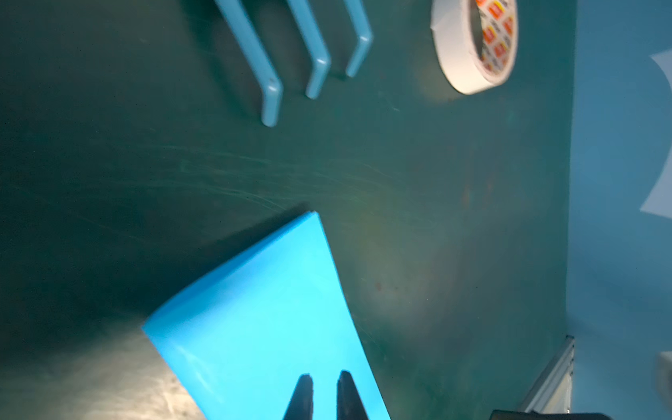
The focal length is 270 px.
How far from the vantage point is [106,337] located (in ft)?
0.341

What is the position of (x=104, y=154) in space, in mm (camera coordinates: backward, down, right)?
(-101, -20, -90)

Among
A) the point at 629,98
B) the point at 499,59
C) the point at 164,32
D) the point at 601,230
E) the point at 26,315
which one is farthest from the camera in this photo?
the point at 601,230

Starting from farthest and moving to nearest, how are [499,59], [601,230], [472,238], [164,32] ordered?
[601,230] > [472,238] > [499,59] > [164,32]

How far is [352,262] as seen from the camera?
18.1 centimetres

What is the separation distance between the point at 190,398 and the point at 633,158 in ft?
1.981

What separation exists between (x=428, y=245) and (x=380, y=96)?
0.396 feet

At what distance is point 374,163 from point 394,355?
0.143 metres

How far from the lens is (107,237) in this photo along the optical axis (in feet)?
0.336

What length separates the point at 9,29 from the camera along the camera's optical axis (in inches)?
3.36

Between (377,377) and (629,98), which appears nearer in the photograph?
(377,377)

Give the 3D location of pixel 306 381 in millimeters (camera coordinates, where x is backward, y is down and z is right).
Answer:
(-84, 51, -10)

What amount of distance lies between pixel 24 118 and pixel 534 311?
53.8 centimetres

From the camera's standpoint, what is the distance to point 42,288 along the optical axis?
9.2 centimetres

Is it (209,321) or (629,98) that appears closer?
(209,321)

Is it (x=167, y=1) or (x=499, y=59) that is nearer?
(x=167, y=1)

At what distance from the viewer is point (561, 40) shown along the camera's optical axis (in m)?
0.385

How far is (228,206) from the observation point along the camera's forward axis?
130 millimetres

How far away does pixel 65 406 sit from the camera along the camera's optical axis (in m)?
0.097

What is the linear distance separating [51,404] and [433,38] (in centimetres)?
29.5

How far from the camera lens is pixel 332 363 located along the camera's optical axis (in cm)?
17.4

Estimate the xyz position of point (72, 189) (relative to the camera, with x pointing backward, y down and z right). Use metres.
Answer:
(-0.096, -0.007, -0.098)

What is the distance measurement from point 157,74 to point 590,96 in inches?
22.51
